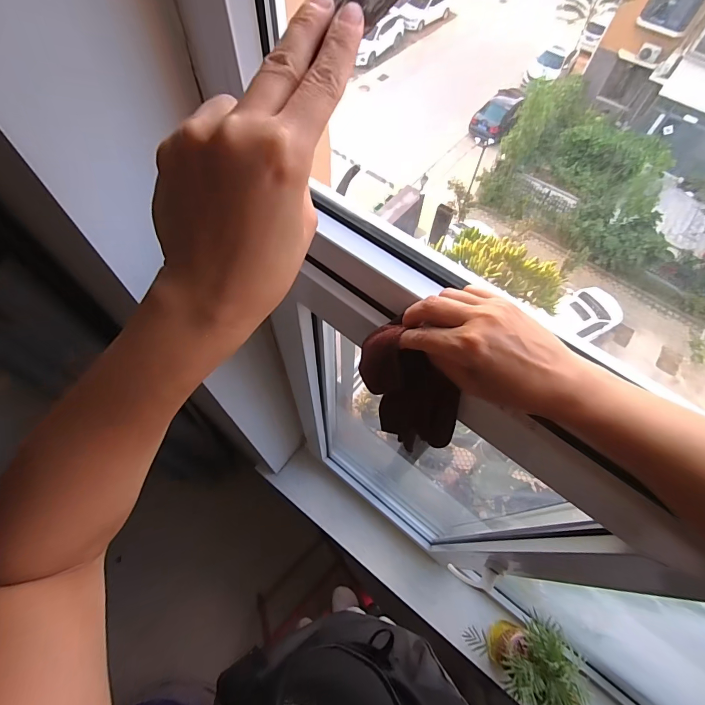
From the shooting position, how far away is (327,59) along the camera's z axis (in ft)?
0.563

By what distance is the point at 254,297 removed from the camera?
0.186 m

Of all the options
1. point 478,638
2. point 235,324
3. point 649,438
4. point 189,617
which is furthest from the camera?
point 189,617

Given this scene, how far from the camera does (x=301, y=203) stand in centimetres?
17.7

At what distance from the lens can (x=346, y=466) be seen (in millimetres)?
1167

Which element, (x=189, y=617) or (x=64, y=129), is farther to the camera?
(x=189, y=617)

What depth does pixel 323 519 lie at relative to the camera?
1.145 meters

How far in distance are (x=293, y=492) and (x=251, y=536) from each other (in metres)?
0.898

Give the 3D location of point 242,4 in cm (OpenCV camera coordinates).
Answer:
(-7.1, -22.7, 25.2)

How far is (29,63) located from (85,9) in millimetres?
49

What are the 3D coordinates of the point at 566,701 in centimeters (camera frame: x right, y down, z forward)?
(48.2, 78.6, 80.2)

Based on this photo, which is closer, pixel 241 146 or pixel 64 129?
pixel 241 146

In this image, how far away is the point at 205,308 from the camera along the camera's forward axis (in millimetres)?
179

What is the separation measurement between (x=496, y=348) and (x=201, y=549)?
2.006 metres

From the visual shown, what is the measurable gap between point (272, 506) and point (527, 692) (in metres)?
1.389

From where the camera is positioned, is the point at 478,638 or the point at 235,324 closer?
the point at 235,324

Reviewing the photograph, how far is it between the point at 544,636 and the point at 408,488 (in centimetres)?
46.8

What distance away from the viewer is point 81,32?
24.8 cm

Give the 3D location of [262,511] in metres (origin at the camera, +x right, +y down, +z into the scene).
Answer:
(-0.465, 0.831, 1.913)

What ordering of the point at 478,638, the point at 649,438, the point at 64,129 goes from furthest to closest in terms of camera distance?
the point at 478,638
the point at 64,129
the point at 649,438

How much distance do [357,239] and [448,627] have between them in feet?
3.813

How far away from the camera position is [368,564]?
1106 mm

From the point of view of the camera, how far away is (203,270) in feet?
0.578
